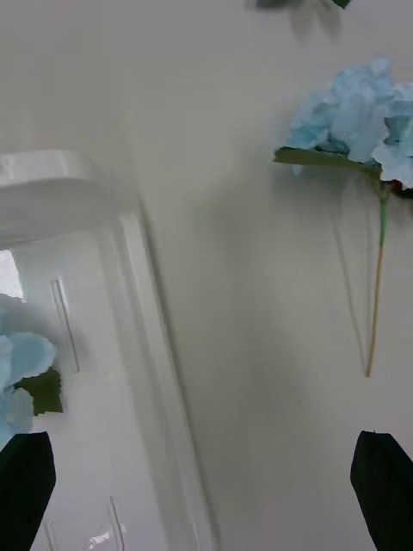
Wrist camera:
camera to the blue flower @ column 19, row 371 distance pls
Roughly 0.191 metres.
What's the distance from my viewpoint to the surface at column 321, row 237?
Roughly 0.333 metres.
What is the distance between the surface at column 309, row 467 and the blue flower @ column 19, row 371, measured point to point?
Roughly 0.286 metres.
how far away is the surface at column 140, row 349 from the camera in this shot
Roughly 0.279 metres.
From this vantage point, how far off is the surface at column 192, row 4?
Roughly 0.296 metres.
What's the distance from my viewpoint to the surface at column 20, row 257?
Roughly 0.258 metres.
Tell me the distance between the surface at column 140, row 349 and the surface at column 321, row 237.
Roughly 0.202 metres.
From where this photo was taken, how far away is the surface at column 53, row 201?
Roughly 0.187 metres.
